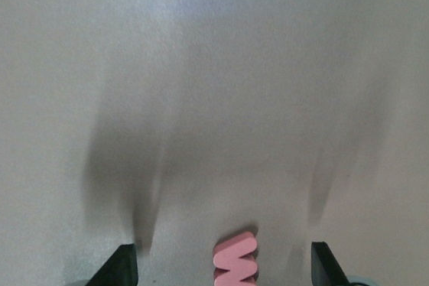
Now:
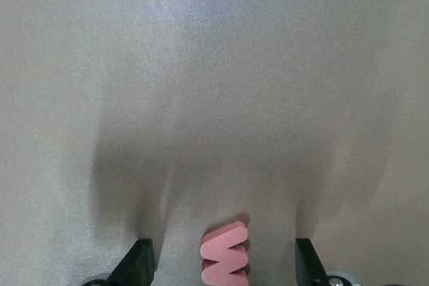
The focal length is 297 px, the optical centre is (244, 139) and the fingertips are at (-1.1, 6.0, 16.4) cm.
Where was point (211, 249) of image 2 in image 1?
[223, 258]
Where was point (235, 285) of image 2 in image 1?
out of view
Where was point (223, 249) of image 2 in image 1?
[234, 259]
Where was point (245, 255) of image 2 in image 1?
[254, 264]
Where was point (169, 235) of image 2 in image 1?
[181, 244]
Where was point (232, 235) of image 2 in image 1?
[242, 245]
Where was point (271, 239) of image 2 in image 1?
[278, 247]
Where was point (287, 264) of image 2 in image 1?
[292, 271]
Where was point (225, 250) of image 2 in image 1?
[236, 259]
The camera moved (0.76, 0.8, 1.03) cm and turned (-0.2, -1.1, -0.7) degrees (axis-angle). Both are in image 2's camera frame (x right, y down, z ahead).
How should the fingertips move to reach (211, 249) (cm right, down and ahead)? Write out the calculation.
Same point in image 1: (223, 258)
Lens distortion: small
Without the rotation = (223, 258) rotated by (0.2, 1.1, 0.7) degrees = (227, 256)
Parallax in x = 227 - 211 = 16 px
Pixels from centre = 227 - 244 = -17 px
Depth = (focal length · move right - pixels from centre · move ahead) / parallax = (297 · 0.76 - (-17) · 1.03) / 16 = (225.72 - (-17.51)) / 16 = 243.23 / 16 = 15.2 cm
Right of the camera = (x - centre x) · depth / focal length = (211 - 244) · 15.2 / 297 = -1.7 cm
Down from the camera = (y - centre y) · depth / focal length = (249 - 139) · 15.2 / 297 = 5.6 cm
From the fingertips = (right, down, depth) - fingertips = (-1.7, 5.6, 15.2) - (-1.1, 6.0, 16.4) = (-0.6, -0.4, -1.2) cm
Is that point where the fingertips would close? yes
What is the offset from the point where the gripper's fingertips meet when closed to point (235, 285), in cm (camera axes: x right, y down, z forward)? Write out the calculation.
Same point in image 1: out of view, so can't triangulate
Estimated depth ≈ 15.3 cm
Right of the camera = (x - centre x) · depth / focal length = (235 - 244) · 15.3 / 297 = -0.5 cm
Down from the camera = (y - centre y) · depth / focal length = (285 - 139) · 15.3 / 297 = 7.5 cm
From the fingertips = (right, down, depth) - fingertips = (-0.5, 7.5, 15.3) - (-1.1, 6.0, 16.4) = (0.6, 1.5, -1.1) cm
Is that point where the fingertips would close? maybe
